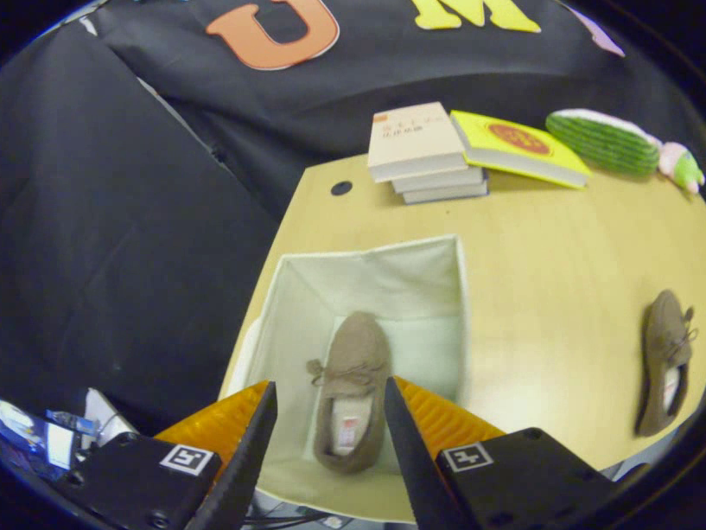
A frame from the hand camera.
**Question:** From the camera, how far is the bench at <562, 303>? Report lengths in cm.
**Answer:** About 31.6 cm.

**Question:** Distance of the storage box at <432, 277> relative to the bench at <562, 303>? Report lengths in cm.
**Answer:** ~22.1 cm

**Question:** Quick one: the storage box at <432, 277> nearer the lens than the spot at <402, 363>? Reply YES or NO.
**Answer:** YES

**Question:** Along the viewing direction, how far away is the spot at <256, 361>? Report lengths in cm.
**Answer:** I'd say 24.7 cm.

